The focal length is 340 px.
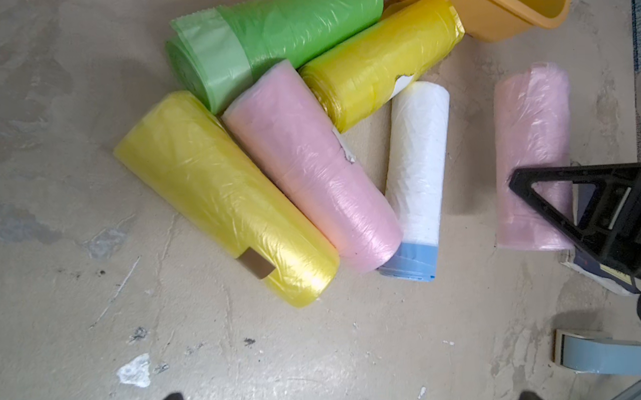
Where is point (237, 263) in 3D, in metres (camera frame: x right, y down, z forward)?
(-0.052, 0.039, 0.222)

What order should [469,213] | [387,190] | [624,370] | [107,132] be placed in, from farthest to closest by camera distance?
[624,370]
[469,213]
[387,190]
[107,132]

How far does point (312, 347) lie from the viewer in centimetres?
24.1

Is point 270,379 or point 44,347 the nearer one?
point 44,347

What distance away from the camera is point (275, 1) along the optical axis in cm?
20.9

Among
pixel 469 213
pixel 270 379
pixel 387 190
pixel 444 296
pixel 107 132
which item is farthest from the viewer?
pixel 469 213

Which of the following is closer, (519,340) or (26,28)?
(26,28)

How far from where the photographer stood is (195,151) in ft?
0.576

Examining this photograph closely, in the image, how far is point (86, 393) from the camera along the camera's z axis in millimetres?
183

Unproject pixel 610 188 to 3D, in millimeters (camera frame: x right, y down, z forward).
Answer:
(195, -8, 208)

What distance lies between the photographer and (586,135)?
0.443 metres

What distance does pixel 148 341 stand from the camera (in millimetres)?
197

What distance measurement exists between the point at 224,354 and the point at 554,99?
0.974ft

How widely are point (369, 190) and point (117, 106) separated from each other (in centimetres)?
14.8

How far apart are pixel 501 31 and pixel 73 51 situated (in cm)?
32.3

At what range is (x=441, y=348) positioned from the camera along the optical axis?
11.62 inches

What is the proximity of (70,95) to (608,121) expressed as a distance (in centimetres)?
64.4

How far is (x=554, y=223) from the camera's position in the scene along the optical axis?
23.3 cm

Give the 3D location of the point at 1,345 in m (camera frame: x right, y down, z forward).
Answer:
(-0.149, 0.065, 0.171)

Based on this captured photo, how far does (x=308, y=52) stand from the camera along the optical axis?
22.0 cm

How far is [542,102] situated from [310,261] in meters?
0.216

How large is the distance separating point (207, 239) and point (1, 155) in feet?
0.327

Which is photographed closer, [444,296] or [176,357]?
[176,357]
